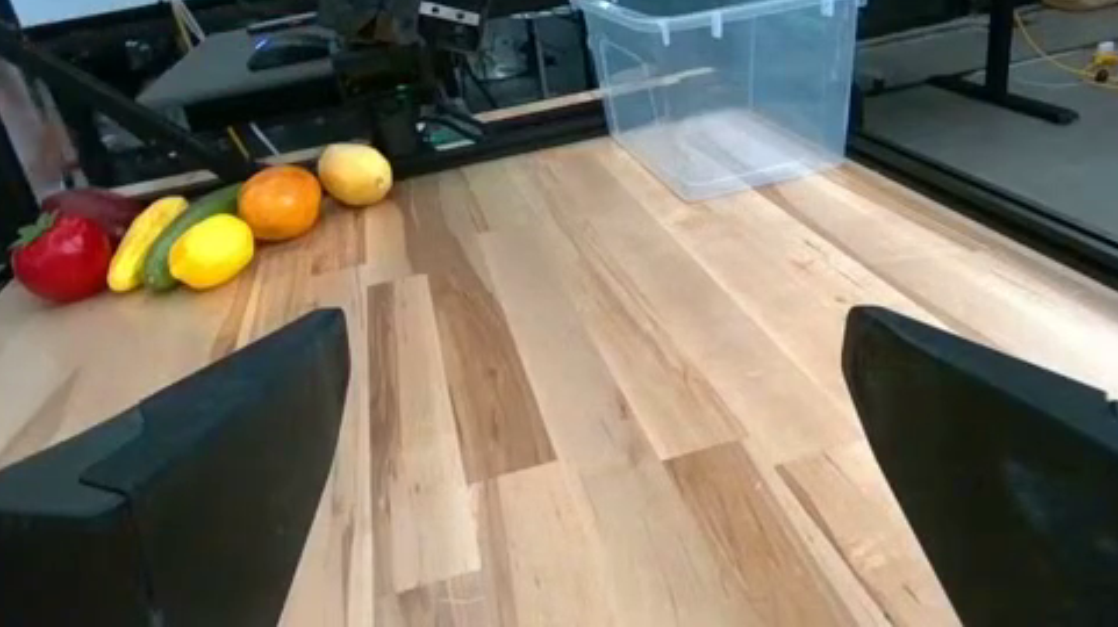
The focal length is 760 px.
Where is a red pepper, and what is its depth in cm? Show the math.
Pixel: (63, 251)
Edges: (15, 247), (108, 269)
Apparent span = √((108 - 15)² + (269 - 247)²) = 96 px
True span ≈ 7.0 cm
Depth = focal length × true span / apparent span = 760 × 7.0 / 96 = 55.4 cm
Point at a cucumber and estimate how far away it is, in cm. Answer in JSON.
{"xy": [217, 205], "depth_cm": 63.8}
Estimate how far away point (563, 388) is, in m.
0.403
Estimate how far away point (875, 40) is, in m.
3.846
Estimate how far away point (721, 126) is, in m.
0.574
